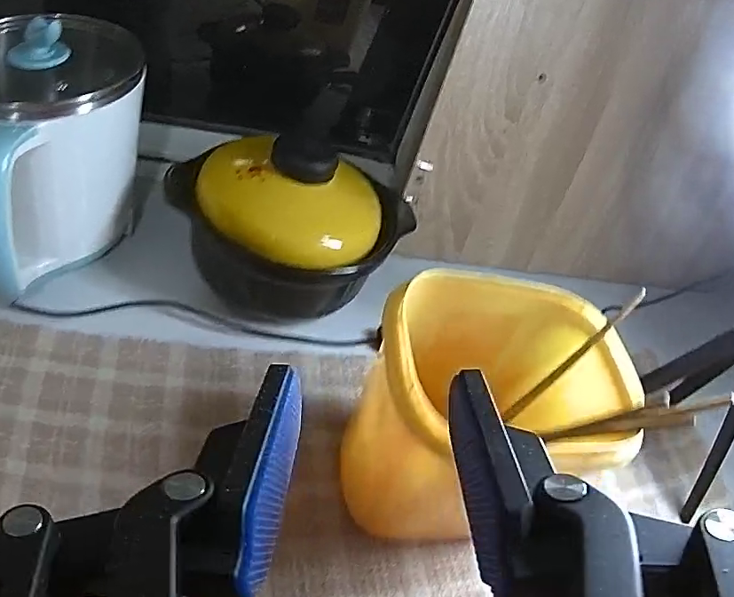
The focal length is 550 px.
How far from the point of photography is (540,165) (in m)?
0.504

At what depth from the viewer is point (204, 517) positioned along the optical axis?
0.075 metres

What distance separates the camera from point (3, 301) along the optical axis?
0.341 meters

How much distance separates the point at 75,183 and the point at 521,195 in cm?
40.2

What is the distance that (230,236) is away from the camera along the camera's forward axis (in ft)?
1.199

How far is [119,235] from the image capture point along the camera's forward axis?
0.415m

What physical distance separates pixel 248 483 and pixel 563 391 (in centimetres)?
27.5

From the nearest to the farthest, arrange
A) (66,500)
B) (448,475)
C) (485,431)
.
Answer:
(485,431) < (448,475) < (66,500)

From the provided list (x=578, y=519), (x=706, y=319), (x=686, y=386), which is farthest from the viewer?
(x=706, y=319)

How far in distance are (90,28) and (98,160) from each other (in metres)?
0.125

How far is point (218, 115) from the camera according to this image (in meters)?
0.534

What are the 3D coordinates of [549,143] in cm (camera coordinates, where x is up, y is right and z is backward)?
(14.6, 17.5, -48.8)

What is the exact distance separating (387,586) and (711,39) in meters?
0.579

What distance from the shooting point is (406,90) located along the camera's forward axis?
1.800ft

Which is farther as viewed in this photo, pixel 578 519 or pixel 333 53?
pixel 333 53

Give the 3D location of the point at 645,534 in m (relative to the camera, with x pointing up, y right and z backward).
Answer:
(-0.037, 0.042, -0.070)

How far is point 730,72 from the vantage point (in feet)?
1.551

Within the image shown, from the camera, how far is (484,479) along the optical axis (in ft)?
0.285

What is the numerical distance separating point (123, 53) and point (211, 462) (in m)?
0.364

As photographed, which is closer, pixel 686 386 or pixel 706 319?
pixel 686 386

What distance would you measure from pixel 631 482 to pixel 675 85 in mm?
394

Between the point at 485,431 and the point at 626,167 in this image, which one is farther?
the point at 626,167

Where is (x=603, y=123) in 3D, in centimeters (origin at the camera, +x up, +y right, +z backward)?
(16.9, 23.5, -48.5)
